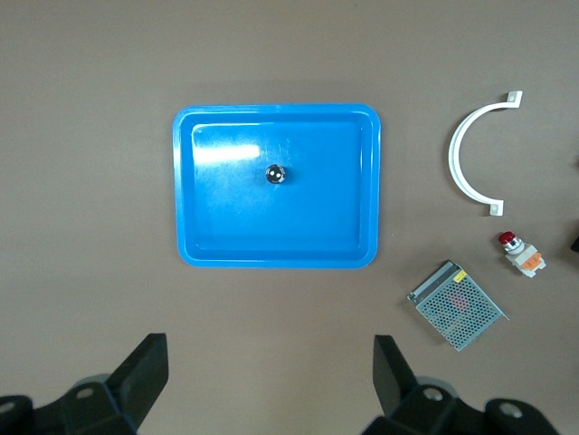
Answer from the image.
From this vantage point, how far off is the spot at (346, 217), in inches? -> around 23.7in
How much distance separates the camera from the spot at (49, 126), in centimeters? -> around 60.0cm
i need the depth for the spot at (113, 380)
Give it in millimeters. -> around 116mm
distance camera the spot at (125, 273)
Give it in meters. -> around 0.631m
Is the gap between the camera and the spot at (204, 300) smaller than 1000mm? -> yes
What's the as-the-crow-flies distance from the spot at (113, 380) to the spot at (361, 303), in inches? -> around 21.5in
